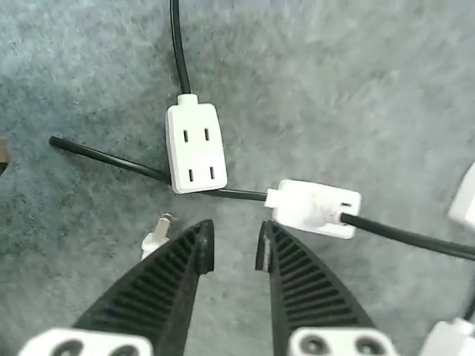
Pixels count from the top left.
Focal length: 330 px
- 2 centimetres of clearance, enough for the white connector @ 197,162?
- no
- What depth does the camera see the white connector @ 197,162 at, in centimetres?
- ~18.6 centimetres
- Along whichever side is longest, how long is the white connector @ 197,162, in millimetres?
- ~57 millimetres
